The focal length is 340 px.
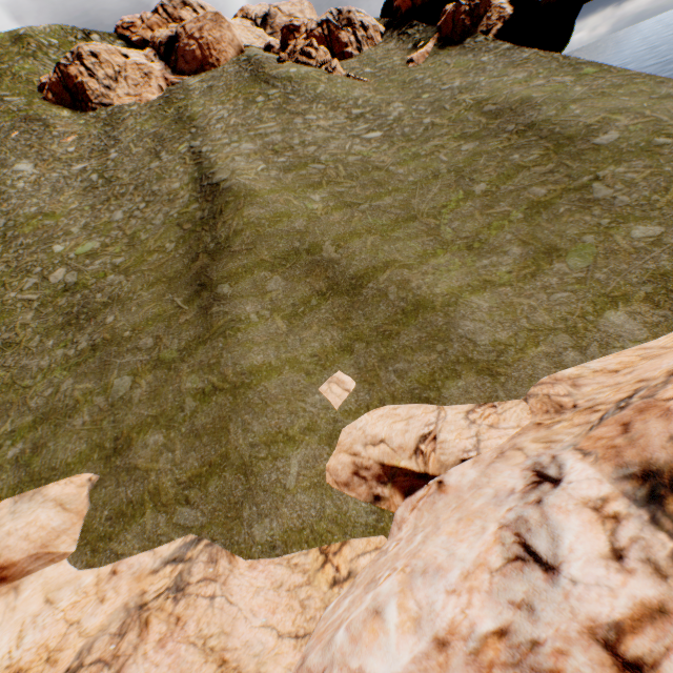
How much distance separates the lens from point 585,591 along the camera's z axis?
4.77 m

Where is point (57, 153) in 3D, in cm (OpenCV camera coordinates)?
(-2813, -1849, 3391)

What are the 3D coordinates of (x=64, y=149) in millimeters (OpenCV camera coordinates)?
(-27743, -19050, 34344)

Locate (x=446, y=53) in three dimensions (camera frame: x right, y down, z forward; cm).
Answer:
(1062, -2740, 3253)

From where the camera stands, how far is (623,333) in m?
11.2

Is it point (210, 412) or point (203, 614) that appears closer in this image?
point (203, 614)

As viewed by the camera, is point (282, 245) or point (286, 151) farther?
point (286, 151)

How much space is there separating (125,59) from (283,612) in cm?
5886

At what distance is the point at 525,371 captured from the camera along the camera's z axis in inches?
445

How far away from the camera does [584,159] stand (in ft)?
54.9

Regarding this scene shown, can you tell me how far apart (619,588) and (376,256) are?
563 inches

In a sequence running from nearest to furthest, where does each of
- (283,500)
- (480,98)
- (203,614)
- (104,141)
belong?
(203,614), (283,500), (480,98), (104,141)

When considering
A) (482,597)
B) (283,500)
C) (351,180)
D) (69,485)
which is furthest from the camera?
(351,180)

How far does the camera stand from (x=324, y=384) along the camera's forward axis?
43.4ft

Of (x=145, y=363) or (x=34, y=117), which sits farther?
(x=34, y=117)

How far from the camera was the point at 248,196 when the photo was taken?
21141 mm

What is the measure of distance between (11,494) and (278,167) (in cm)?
2315

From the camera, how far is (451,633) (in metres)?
4.86

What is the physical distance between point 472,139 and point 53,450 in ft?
94.4

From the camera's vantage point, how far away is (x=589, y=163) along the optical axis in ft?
53.9

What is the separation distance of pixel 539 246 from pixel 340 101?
25.0 meters

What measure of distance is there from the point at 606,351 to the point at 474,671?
33.5ft

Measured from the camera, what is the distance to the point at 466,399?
37.2ft
